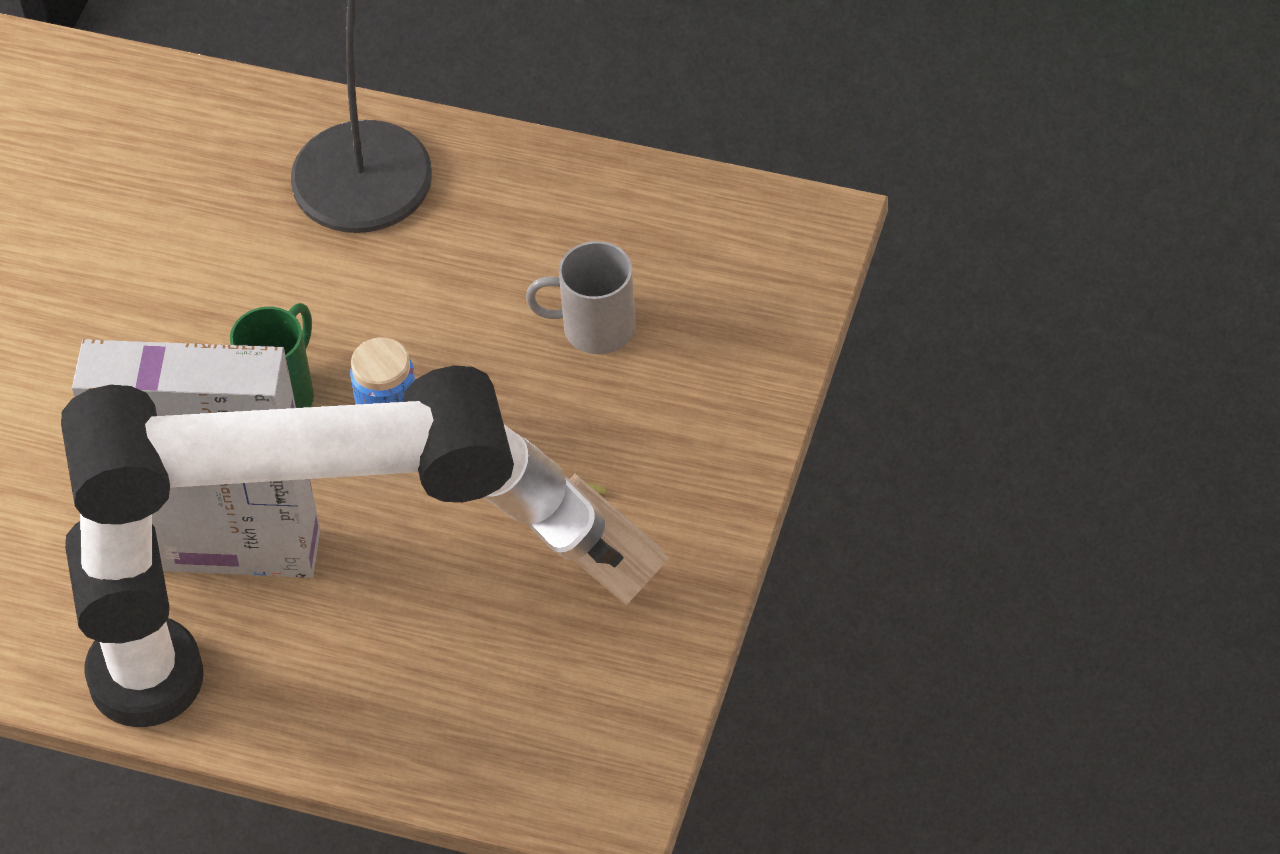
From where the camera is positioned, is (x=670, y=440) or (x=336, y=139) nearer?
(x=670, y=440)

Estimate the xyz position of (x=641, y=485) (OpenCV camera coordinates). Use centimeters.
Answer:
(0.2, 6.0, 363.4)

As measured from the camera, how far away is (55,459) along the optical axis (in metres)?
3.683

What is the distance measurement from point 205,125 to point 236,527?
2.014 ft

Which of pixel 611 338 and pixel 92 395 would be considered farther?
pixel 611 338

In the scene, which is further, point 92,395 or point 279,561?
point 279,561

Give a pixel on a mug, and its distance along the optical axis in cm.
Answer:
(592, 297), 365.9 cm

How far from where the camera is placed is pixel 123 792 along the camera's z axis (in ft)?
14.499

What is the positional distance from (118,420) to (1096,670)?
1680mm

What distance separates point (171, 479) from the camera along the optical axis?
126.30 inches

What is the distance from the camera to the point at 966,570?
14.970 feet

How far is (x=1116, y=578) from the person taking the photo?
14.916ft

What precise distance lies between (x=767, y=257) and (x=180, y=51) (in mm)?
730

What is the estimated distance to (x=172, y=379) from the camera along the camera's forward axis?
3347mm

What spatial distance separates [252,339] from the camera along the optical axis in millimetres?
3681

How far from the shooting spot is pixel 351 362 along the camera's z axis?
3.572 metres

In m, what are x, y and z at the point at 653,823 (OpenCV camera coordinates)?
(0.013, 0.380, 3.402)

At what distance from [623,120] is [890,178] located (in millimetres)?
392
